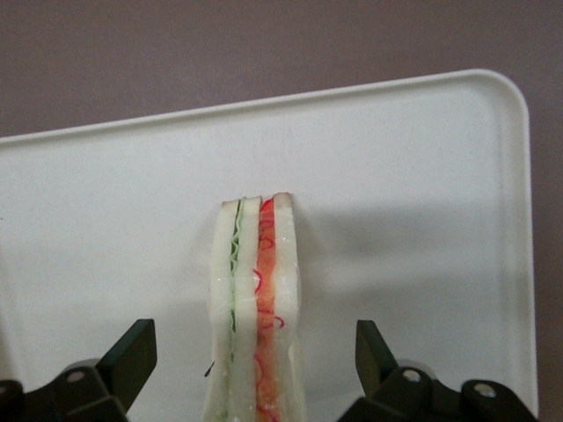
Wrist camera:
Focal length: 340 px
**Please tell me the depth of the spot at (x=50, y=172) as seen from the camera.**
23 cm

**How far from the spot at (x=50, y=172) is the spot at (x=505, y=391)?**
27 cm

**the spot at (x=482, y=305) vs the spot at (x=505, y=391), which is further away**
the spot at (x=482, y=305)

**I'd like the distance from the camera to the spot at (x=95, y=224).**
23 cm

